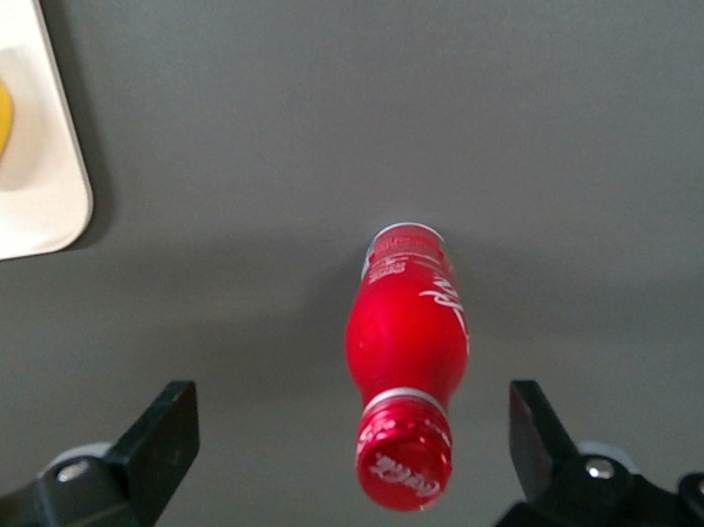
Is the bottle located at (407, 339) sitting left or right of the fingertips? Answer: Right
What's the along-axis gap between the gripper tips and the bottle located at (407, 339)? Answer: 20 millimetres
